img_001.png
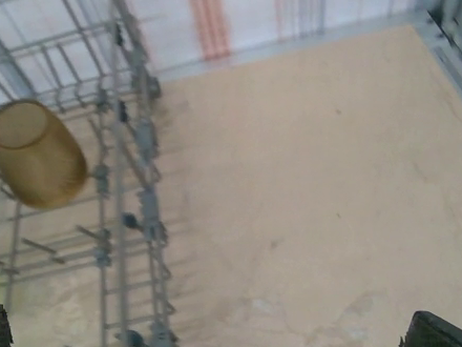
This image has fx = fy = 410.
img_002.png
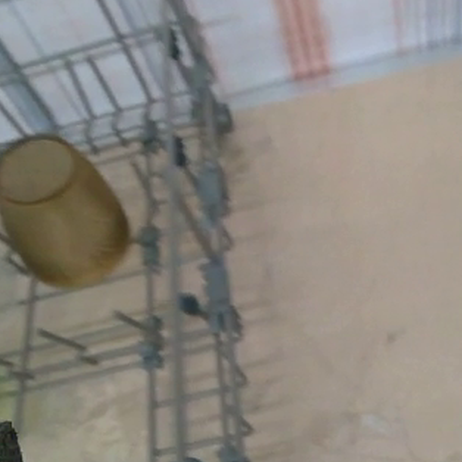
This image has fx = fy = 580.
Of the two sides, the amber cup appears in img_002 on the left.
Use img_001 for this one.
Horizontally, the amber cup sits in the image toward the left.
